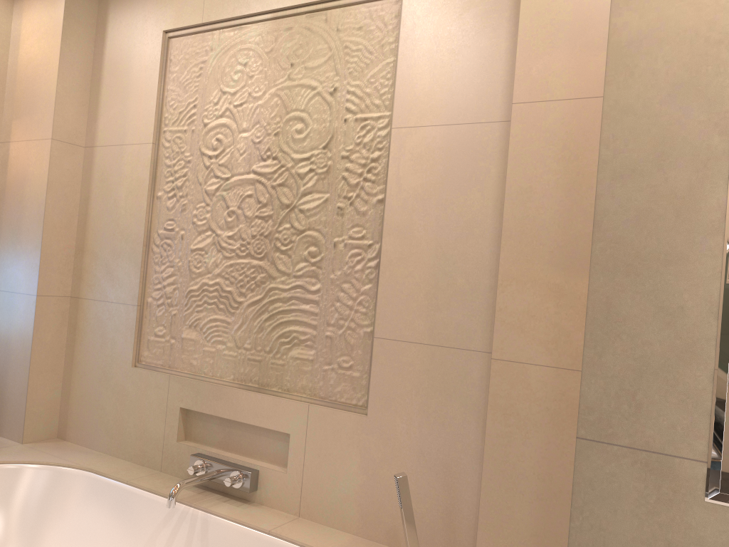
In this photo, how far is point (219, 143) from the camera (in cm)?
233

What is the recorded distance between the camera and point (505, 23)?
5.78ft

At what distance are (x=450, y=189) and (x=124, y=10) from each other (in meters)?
1.70

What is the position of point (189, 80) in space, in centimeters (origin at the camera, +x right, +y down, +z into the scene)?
(-67, -74, 243)

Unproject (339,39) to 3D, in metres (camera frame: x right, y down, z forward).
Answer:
(-0.08, -0.77, 2.08)

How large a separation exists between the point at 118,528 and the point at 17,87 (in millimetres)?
1883

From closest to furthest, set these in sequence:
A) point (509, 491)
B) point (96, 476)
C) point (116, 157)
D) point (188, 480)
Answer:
1. point (509, 491)
2. point (188, 480)
3. point (96, 476)
4. point (116, 157)

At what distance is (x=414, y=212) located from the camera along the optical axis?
73.7 inches

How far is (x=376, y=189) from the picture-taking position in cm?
198

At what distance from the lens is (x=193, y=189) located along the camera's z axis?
7.83ft

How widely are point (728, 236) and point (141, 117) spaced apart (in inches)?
91.7

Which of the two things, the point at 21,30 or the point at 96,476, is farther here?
the point at 21,30

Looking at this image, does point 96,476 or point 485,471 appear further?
point 96,476

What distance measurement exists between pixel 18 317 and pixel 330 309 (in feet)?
4.73

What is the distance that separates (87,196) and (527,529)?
216 centimetres

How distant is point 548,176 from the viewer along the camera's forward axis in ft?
5.00

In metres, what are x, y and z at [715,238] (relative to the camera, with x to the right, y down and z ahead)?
(0.37, -0.04, 0.67)

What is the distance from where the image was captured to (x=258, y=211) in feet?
7.28

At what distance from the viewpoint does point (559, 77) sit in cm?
153

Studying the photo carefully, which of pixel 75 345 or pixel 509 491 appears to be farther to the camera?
pixel 75 345

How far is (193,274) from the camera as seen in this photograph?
92.8 inches

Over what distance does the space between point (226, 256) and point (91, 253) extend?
28.7 inches

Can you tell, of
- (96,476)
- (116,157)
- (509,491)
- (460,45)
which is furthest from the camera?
(116,157)
